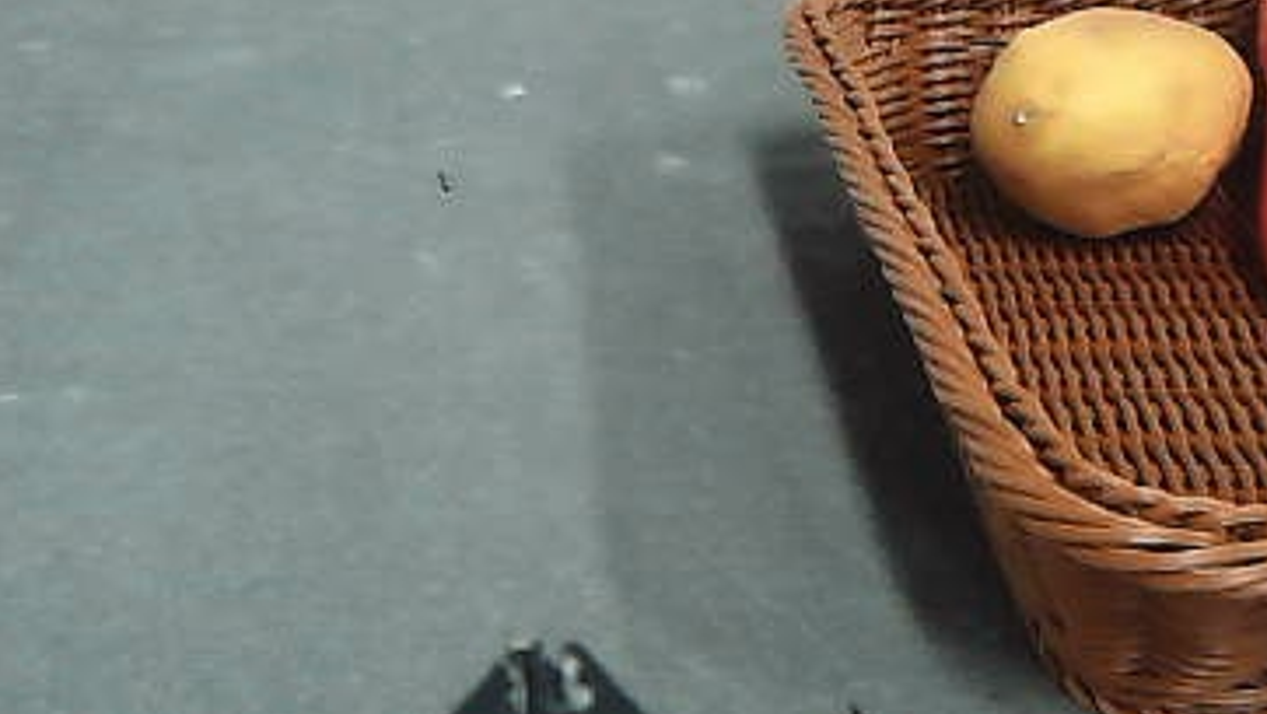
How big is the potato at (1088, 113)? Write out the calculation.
Physical size ≈ 6.7 cm
Opposite edges: (987, 80), (1226, 160)
Apparent size = √((1226 - 987)² + (160 - 80)²) = 252 px
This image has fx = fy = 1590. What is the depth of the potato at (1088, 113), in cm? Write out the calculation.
Distance from the camera = focal length · physical size / apparent size = 1590 · 6.7 / 252 = 42.3 cm
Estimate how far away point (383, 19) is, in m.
0.63
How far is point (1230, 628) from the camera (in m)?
0.27
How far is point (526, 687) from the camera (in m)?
0.12
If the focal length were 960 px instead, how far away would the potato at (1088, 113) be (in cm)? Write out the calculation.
Distance from the camera = focal length · physical size / apparent size = 960 · 6.7 / 252 = 25.5 cm
